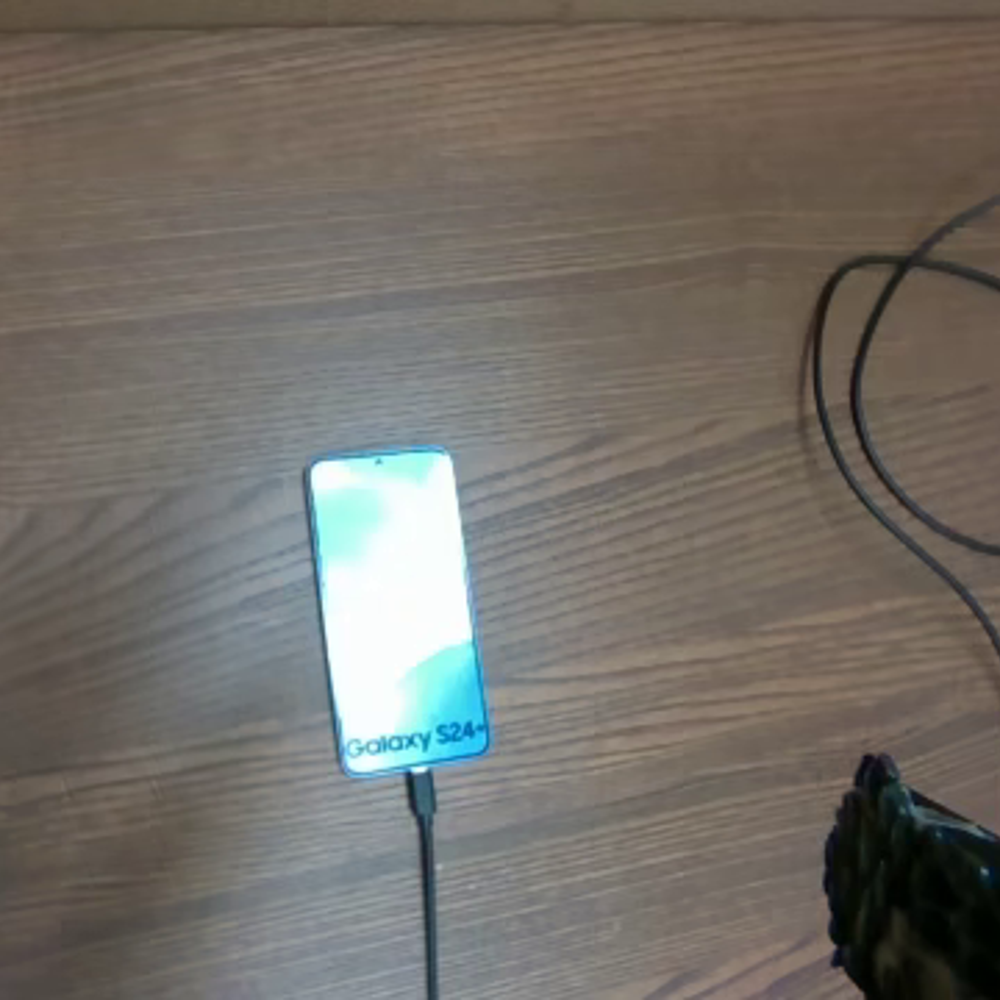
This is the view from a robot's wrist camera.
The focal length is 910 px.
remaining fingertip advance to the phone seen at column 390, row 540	33.3 cm.
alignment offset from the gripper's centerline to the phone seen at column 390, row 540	Left by 1.5 cm, down by 14.7 cm.
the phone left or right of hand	Left.
